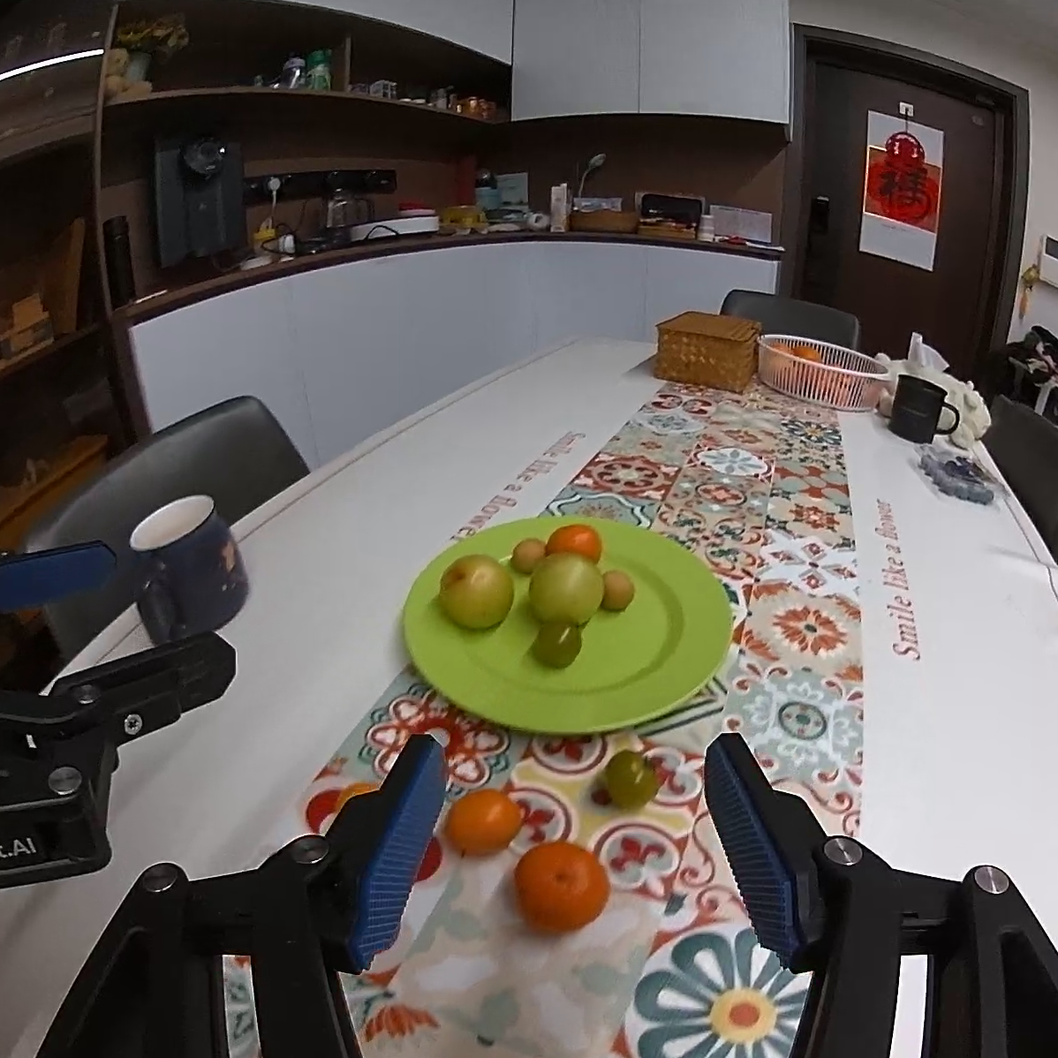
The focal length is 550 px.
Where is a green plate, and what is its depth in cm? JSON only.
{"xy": [647, 657], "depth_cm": 34.6}
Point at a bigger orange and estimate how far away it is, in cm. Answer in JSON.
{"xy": [559, 880], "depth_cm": 20.3}
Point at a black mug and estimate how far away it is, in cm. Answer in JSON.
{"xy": [918, 402], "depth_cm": 69.8}
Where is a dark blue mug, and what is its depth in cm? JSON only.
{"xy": [186, 549], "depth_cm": 31.8}
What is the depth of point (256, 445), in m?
0.554
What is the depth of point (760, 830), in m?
0.084
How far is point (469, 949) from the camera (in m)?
0.204
